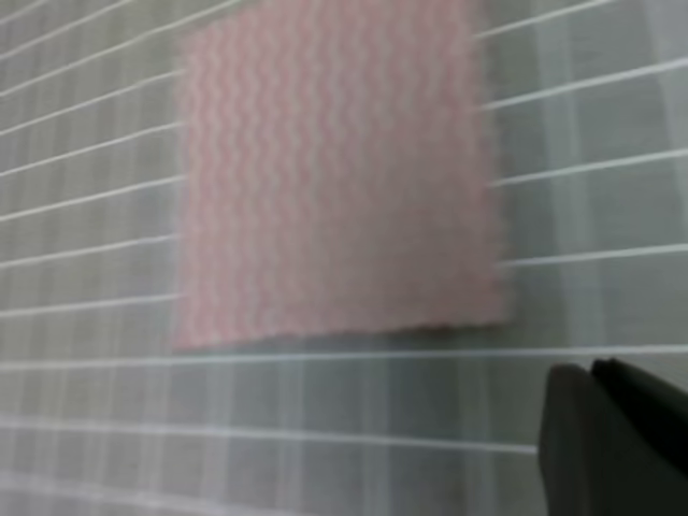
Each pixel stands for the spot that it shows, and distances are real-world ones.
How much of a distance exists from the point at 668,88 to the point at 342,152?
0.153m

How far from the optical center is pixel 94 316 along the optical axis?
0.423m

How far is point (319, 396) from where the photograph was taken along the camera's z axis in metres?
0.317

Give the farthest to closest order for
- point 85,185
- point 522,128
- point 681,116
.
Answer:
point 85,185, point 522,128, point 681,116

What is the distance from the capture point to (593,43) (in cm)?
28.5

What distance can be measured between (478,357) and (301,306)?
3.87 inches

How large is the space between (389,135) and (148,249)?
0.174 meters

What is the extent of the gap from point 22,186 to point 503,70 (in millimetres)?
376

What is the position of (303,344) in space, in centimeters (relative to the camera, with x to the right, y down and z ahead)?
(-1.5, 3.4, 33.0)

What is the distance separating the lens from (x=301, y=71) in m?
0.375

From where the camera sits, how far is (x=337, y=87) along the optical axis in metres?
0.358

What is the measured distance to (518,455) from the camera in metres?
0.260

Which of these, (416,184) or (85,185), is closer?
(416,184)

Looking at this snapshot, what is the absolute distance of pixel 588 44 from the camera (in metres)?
0.286

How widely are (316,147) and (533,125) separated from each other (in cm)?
11.7

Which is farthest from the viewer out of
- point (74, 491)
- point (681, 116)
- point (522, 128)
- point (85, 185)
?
point (85, 185)

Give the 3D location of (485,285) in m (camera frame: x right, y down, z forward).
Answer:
(0.066, 0.004, 0.285)

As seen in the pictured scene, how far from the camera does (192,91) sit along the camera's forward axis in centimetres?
42.3

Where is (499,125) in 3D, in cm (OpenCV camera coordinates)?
(7.6, -6.9, 30.0)

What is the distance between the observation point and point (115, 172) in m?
0.449

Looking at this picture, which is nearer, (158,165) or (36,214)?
(158,165)

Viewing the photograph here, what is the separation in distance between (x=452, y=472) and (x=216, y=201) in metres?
0.208

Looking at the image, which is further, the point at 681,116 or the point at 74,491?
the point at 74,491
